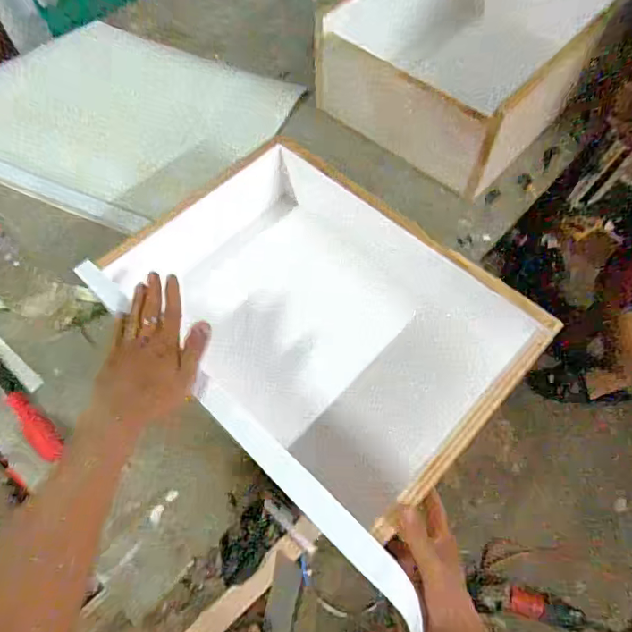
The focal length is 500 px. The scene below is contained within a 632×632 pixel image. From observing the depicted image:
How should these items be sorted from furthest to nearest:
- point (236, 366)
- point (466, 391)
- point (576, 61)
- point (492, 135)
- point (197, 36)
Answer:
point (197, 36)
point (576, 61)
point (492, 135)
point (236, 366)
point (466, 391)

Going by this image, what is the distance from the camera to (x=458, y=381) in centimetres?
56.5

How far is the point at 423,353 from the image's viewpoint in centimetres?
61.0

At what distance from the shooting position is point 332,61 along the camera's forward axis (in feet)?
2.575

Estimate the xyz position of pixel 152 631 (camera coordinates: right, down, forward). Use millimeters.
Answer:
(-163, 315, 498)

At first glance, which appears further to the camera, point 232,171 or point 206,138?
point 206,138

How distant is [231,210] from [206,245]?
0.193 feet

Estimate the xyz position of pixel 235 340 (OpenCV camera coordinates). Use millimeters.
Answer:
(-102, 31, 637)

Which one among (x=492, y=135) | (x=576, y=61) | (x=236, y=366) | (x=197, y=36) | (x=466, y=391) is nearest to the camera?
(x=466, y=391)

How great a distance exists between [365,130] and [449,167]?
160 mm

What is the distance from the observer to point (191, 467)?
576 mm

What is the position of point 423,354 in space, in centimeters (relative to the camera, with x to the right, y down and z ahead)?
(13.1, 4.7, 60.9)

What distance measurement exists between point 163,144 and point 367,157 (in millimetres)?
346

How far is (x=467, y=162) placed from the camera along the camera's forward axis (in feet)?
2.384

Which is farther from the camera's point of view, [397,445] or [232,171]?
[232,171]

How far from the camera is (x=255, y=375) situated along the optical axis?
0.617 m

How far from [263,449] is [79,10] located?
77.16 inches

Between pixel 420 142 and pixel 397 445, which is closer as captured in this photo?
pixel 397 445

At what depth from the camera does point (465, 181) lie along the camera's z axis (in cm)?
74.0

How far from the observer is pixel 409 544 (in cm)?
46.3

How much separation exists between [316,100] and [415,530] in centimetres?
67.1

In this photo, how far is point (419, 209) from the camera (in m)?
0.810

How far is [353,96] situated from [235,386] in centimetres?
50.5
